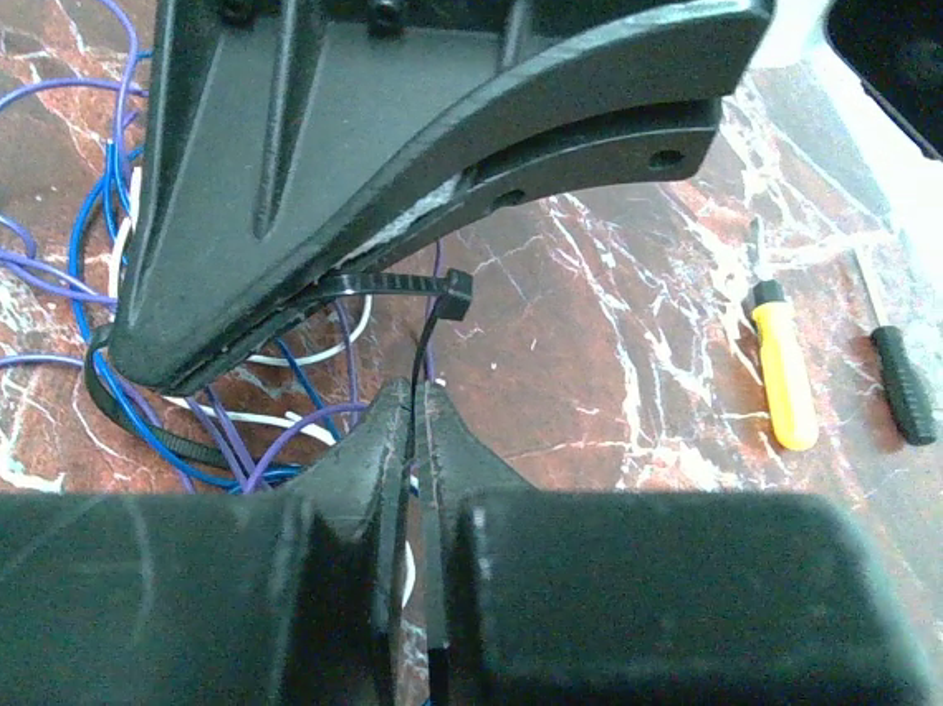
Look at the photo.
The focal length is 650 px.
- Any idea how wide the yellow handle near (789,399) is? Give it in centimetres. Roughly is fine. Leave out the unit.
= 2
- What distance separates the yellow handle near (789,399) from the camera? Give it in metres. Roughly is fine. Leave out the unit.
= 0.30
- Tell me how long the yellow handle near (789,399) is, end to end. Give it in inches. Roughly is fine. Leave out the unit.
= 3
